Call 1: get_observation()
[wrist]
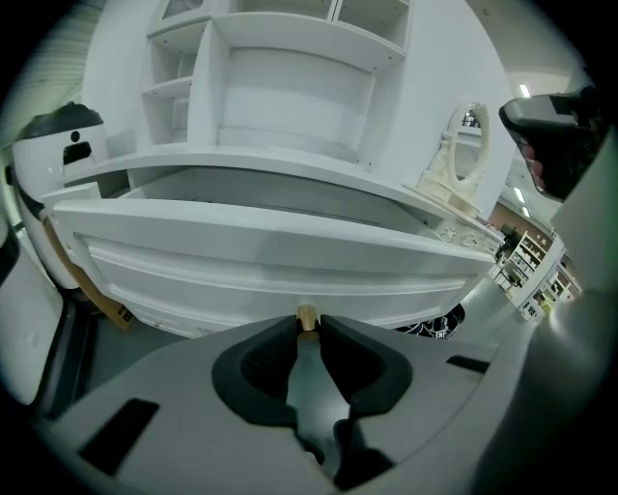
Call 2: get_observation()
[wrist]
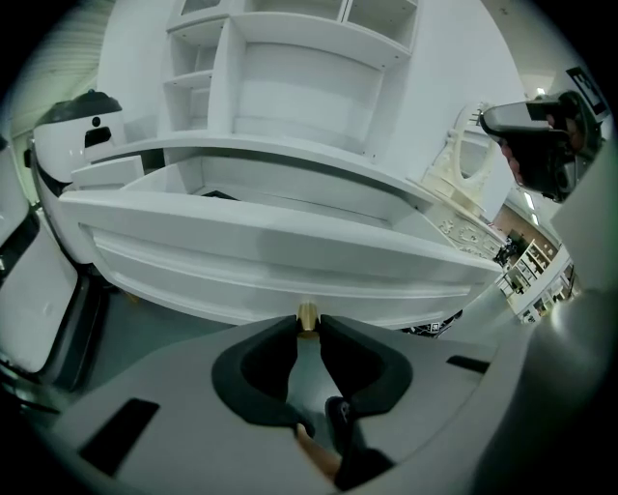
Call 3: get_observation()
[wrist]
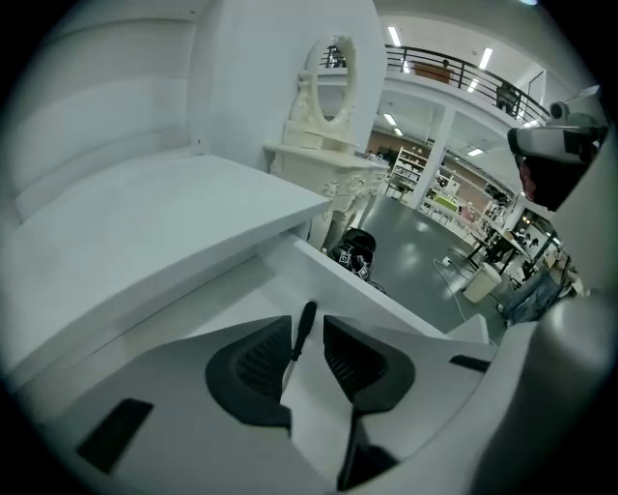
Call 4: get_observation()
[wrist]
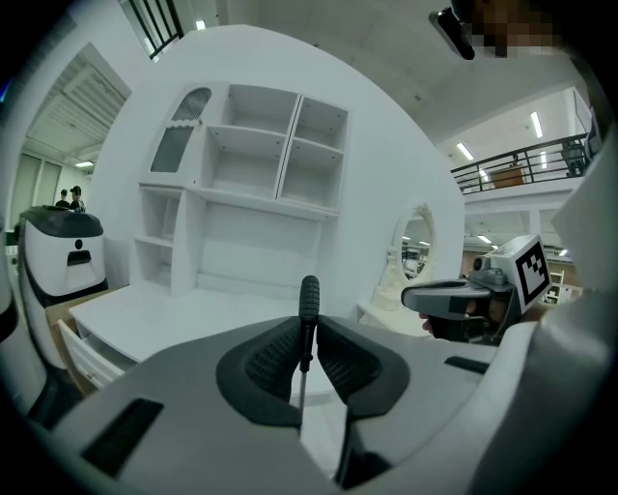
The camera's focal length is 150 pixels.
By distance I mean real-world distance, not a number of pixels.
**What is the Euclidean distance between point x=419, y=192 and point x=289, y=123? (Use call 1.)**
I'd say 79.0cm.

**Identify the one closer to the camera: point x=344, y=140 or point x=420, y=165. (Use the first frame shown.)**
The nearer one is point x=344, y=140.

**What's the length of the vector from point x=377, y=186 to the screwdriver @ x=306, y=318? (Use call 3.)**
Somewhere around 129.1cm.

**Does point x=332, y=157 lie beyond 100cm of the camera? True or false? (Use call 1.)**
False

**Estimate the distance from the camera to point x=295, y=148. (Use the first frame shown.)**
Looks like 63.7cm.

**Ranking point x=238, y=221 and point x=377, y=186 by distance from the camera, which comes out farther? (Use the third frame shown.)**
Point x=377, y=186 is further away.

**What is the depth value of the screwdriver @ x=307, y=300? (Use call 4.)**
Roughly 11.5cm from the viewpoint.

